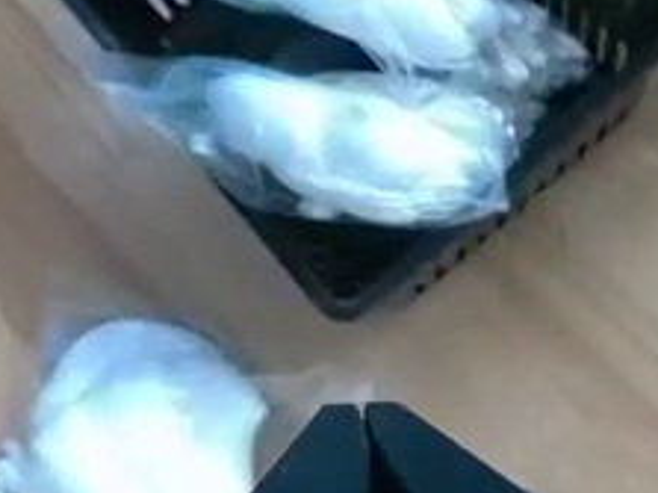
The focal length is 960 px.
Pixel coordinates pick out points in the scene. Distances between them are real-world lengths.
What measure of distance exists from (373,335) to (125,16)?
127 mm

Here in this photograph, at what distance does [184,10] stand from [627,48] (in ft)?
0.458

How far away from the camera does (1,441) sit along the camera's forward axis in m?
0.289

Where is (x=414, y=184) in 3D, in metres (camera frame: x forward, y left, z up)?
(0.216, -0.019, 0.014)

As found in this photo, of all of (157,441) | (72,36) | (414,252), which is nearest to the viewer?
(414,252)

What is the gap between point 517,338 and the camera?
10.01 inches

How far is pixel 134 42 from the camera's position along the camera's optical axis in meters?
0.303

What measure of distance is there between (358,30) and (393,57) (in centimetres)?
1.1

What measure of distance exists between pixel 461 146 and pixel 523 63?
3.6 cm

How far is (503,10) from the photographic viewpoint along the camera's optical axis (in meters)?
0.241

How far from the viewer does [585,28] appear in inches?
10.05

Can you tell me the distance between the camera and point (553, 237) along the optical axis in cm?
26.1

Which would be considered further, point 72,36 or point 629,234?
point 72,36

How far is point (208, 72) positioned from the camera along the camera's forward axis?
229 mm

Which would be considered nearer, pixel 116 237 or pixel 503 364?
pixel 503 364

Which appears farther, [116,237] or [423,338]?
[116,237]

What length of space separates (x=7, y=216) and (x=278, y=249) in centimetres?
13.5

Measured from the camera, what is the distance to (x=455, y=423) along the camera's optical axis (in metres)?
0.251

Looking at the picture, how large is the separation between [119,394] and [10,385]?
2.32 inches

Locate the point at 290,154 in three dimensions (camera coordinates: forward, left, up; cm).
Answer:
(22.2, 0.9, 2.1)

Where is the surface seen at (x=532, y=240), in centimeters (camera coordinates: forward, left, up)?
(26.3, -5.5, 0.1)

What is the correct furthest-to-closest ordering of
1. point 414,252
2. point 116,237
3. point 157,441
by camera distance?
point 116,237, point 157,441, point 414,252

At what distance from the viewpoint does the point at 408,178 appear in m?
0.216
